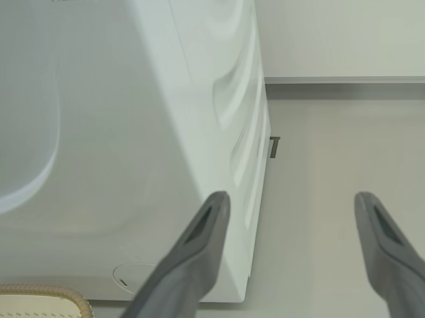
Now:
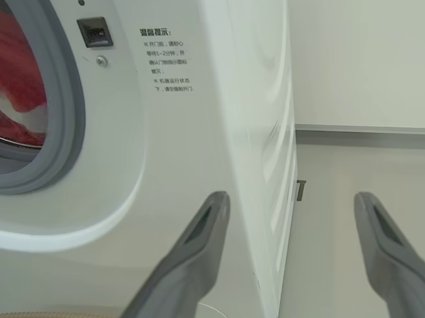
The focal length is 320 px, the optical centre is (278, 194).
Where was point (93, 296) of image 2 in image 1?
[42, 266]
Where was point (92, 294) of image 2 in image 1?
[40, 264]
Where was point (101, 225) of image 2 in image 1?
[31, 184]
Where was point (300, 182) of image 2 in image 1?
[274, 138]
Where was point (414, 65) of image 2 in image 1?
[389, 4]
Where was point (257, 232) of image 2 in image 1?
[211, 183]
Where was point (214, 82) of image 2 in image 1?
out of view
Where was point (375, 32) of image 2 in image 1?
out of view
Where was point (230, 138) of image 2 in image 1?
[154, 62]
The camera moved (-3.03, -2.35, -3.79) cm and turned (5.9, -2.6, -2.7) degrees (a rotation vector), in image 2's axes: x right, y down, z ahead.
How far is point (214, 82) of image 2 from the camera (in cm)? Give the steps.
Same point in image 1: out of view, so can't triangulate
Estimated depth ≈ 23.6 cm
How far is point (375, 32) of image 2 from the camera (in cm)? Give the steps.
Same point in image 1: out of view, so can't triangulate
Estimated depth ≈ 70.6 cm
